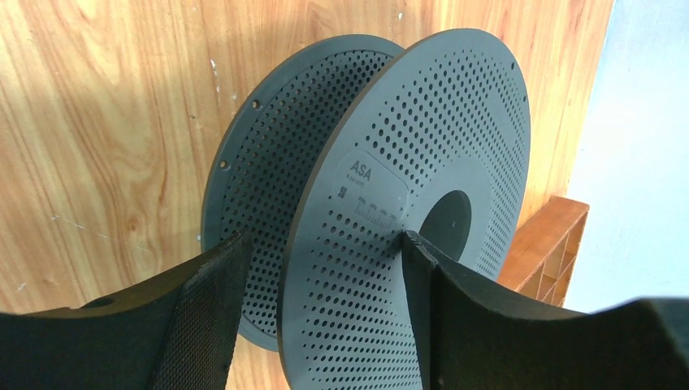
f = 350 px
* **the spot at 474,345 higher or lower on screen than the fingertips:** lower
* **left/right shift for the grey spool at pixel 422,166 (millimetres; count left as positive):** -39
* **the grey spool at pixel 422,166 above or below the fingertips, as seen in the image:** above
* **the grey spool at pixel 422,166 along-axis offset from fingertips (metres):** 0.019
